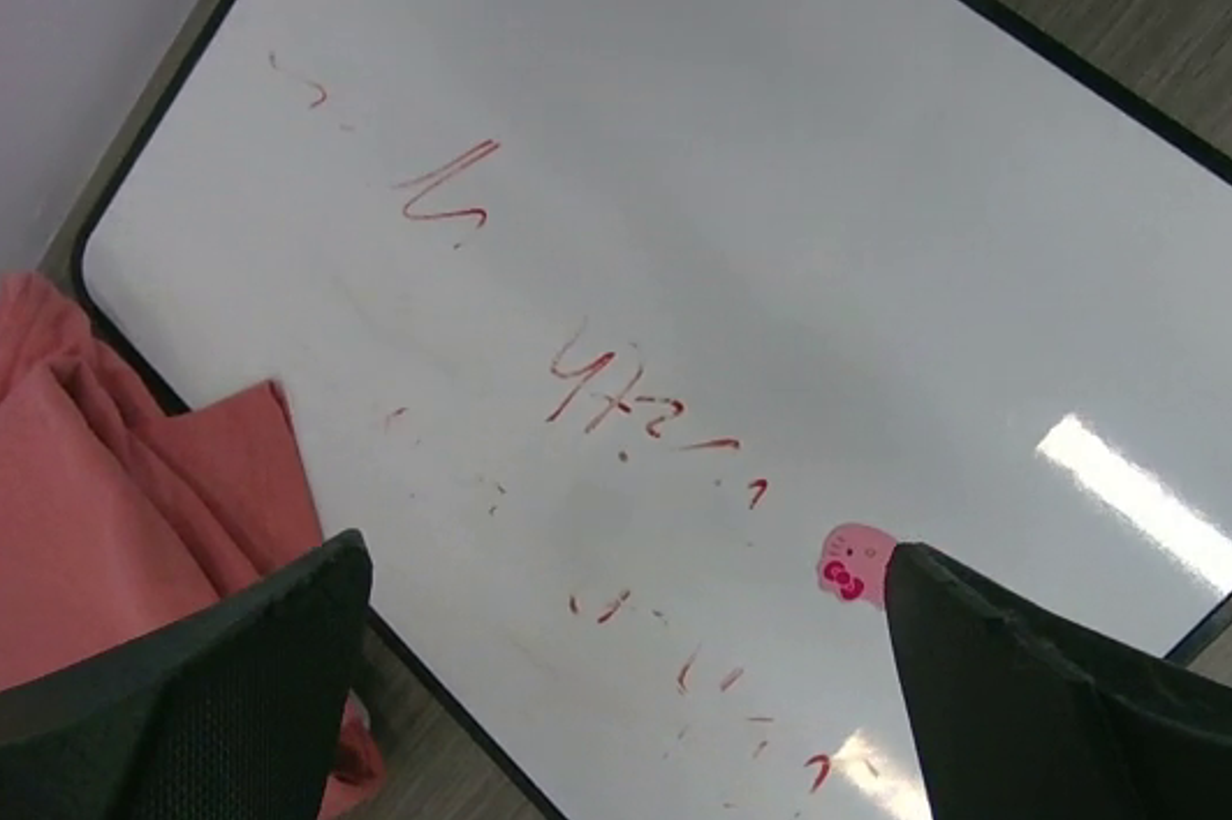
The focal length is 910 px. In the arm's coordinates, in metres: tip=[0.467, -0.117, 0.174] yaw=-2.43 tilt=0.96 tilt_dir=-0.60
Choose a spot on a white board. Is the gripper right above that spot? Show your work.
White board: at (987, 330)
Going straight down, the gripper lands at: (804, 511)
Offset right in the picture ≈ 0.057 m
Offset up in the picture ≈ 0.055 m
Picture right, in the arm's axes = (cos(yaw), sin(yaw)) = (cos(-2.43), sin(-2.43)) = (-0.757, -0.653)
Picture up, in the arm's axes = (-sin(yaw), cos(yaw)) = (0.653, -0.757)
Move = offset right × picture right + offset up × picture up = 0.057 × (-0.757, -0.653) + 0.055 × (0.653, -0.757) = (-0.007, -0.079) m
Target = tip + move = (0.467, -0.117) + (-0.007, -0.079) = (0.460, -0.196) m
Distance to move = √((-0.007)² + (-0.079)²) = 0.079 m
Lined up (within 0.02 m)? 0.079 ≥ 0.02, so no
